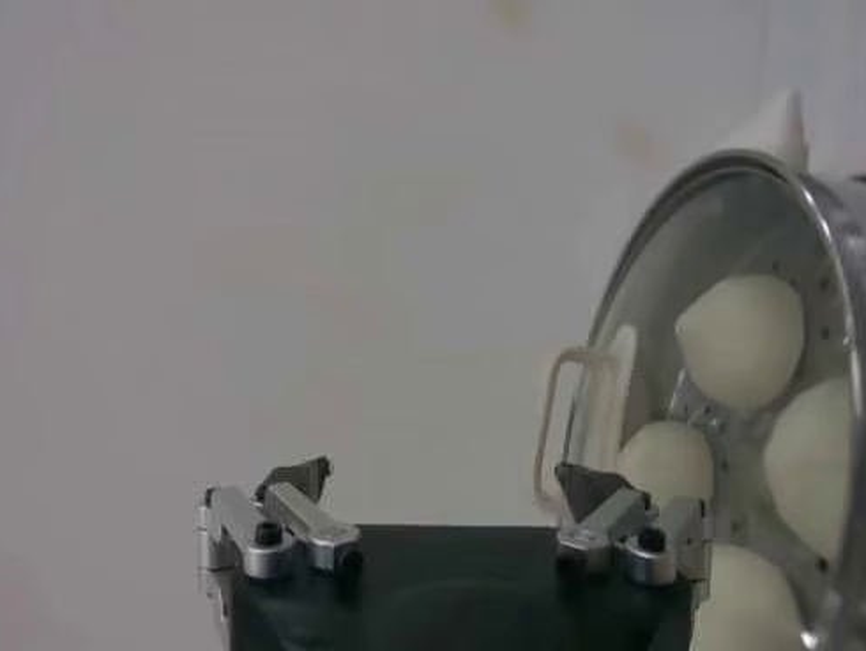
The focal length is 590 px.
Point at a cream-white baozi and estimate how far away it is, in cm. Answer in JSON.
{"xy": [794, 487], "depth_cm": 30.2}
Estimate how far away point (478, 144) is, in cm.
68.5
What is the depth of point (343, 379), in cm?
65.6
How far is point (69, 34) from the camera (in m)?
0.695
